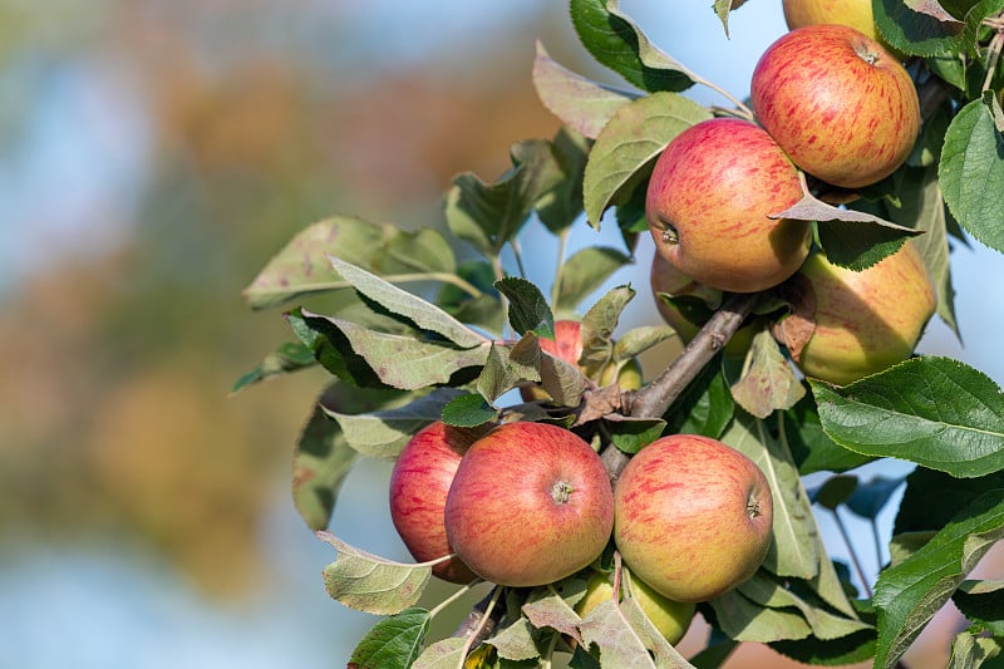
(1) Where along the depth axis is the apple at pixel column 727, row 206, counting from the camera? No need to be exact.
Solution: 552 mm
(2) Where along the depth axis is the shaded leaf at pixel column 407, row 305, counting from the camera? No need to be exact.
Solution: 572 mm
(3) Where along the depth axis is the green unripe apple at pixel column 865, row 315, counting from the camera? No need to be exact.
Solution: 592 mm
